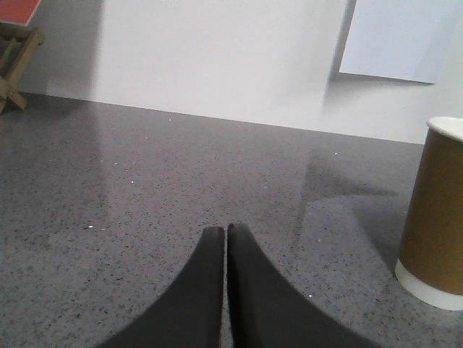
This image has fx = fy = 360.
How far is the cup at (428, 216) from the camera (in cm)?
28.1
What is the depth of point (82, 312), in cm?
23.2
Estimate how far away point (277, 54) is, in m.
0.646
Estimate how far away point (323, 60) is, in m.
0.643
